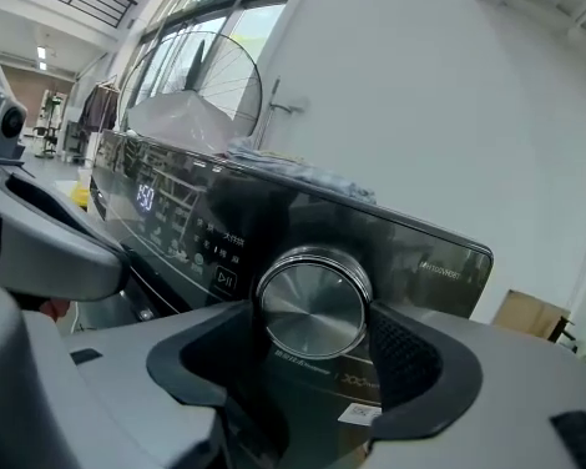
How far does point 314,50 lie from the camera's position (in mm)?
712

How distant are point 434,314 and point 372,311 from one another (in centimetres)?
2.9

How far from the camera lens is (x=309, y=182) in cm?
21.4

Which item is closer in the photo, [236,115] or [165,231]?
[165,231]

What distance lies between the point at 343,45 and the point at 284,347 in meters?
1.181

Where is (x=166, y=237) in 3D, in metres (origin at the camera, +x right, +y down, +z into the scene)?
(-0.108, 0.005, 0.149)

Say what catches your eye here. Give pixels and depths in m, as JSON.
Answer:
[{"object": "silver dial", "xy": [312, 307], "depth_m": 0.093}]

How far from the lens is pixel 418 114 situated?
61.9 centimetres

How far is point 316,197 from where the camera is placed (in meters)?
0.108

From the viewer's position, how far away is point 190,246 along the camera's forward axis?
14.0cm

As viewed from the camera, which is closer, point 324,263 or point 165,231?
point 324,263

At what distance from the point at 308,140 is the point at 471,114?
31.20 inches

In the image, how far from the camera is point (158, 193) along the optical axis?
150mm

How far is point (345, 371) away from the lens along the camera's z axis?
0.110m

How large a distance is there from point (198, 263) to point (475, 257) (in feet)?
0.618

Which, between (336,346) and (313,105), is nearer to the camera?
(336,346)

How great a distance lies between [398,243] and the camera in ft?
0.322

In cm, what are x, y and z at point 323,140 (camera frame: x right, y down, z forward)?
(13.7, -43.6, 80.0)
